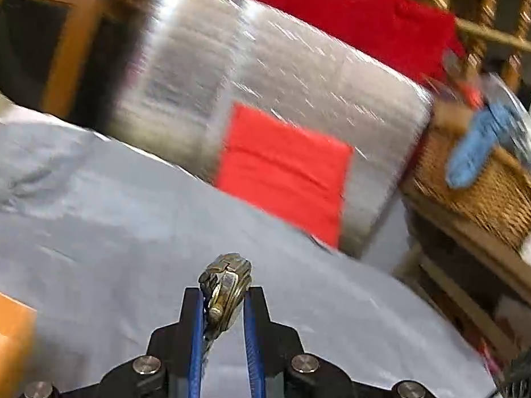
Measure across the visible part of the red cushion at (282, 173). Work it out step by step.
True span ~ 38.6 cm
Edge pixels: (223, 151), (343, 196)
Span in pixels = sqrt((343 - 223)**2 + (196 - 151)**2) = 128 px
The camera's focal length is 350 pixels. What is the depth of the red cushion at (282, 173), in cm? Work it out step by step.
Depth = focal length * true span / span in pixels = 350 * 38.6 / 128 = 105.5 cm
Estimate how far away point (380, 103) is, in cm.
102.7
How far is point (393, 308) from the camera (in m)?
0.678
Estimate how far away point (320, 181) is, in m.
0.999
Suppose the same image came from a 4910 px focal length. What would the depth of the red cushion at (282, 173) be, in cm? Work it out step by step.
Depth = focal length * true span / span in pixels = 4910 * 38.6 / 128 = 1480.7 cm
